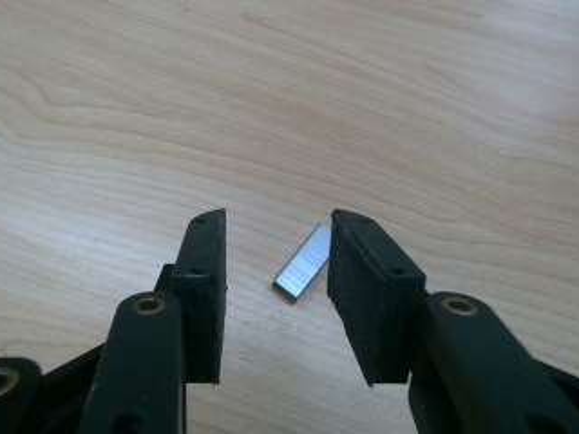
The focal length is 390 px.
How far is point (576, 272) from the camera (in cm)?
17.9
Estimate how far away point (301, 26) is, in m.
0.24
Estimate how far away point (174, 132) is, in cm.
20.8
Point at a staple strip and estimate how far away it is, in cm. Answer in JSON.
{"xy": [303, 263], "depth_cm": 16.8}
